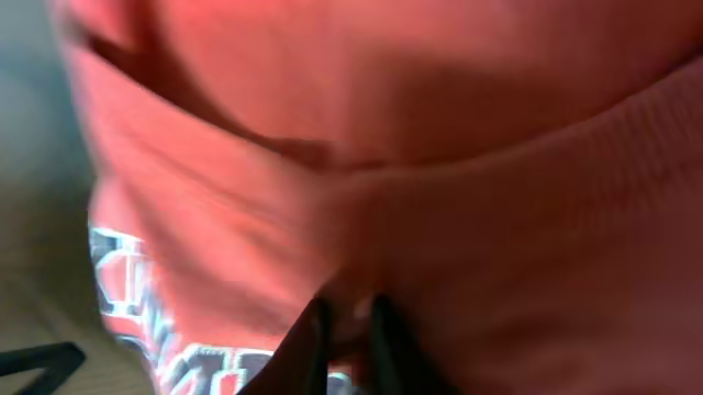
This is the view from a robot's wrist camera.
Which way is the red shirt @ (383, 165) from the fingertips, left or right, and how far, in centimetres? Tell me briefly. 1 cm to the right.
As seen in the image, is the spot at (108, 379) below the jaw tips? Yes.
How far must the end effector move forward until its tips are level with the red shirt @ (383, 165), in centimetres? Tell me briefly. About 4 cm.
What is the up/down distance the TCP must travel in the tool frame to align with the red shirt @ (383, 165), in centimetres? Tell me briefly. 3 cm up in the tool frame.
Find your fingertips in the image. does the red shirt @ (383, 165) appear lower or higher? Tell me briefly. The red shirt @ (383, 165) is higher in the image.
